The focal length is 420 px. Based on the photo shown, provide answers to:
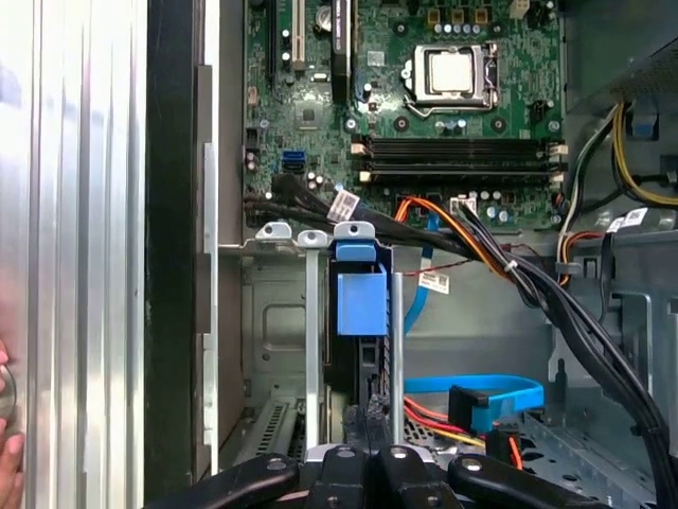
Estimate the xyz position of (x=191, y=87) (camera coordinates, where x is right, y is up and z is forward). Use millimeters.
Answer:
(-57, 67, 162)

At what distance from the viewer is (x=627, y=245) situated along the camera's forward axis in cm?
24.8

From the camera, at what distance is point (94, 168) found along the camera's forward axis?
335 millimetres

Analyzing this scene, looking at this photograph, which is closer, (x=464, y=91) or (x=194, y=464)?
(x=194, y=464)

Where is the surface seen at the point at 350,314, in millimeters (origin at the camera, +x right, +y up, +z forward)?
(5, -23, 177)

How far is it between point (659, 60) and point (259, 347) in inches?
12.75

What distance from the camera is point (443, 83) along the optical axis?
315mm

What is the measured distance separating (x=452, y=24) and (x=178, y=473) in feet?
1.124

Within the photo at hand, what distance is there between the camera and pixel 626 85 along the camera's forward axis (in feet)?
0.920

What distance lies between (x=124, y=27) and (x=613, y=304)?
44.8 centimetres

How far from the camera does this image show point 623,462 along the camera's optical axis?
253 millimetres

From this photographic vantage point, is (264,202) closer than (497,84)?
Yes

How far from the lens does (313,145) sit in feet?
1.043

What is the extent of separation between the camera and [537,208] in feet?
1.051

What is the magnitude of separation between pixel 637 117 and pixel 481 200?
148mm

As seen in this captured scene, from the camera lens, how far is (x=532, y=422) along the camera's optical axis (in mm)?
308

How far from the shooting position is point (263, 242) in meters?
0.183

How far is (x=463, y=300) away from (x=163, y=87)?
0.261 meters

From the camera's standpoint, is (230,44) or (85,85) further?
(85,85)

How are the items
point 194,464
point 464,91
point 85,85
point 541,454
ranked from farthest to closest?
point 85,85, point 464,91, point 541,454, point 194,464

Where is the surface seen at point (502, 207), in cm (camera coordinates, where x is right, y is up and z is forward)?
(12.5, 4.0, 31.8)

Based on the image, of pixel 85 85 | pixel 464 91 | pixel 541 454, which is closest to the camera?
pixel 541 454

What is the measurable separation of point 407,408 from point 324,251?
107 mm
